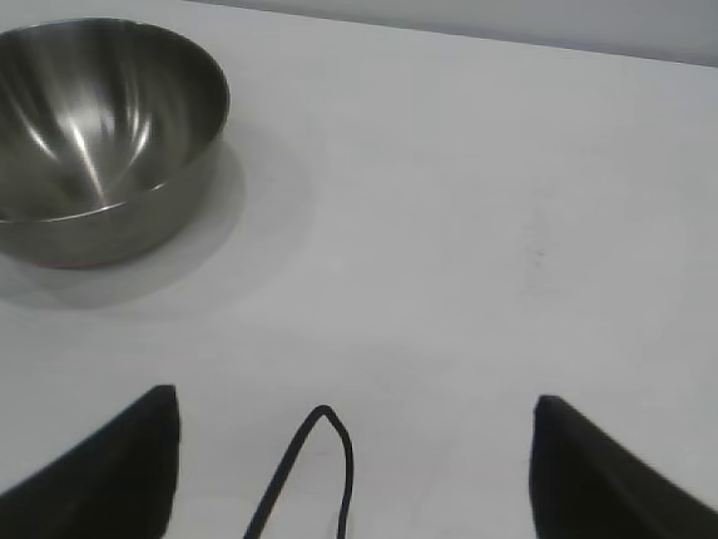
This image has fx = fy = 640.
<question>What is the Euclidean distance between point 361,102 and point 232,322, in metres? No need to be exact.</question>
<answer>0.27 m</answer>
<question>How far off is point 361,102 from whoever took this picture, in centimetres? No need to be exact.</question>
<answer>58 cm</answer>
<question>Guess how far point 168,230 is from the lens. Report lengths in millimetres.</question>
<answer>415 mm</answer>
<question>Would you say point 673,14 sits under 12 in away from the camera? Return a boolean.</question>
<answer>false</answer>
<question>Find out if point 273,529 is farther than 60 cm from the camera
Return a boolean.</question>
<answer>false</answer>
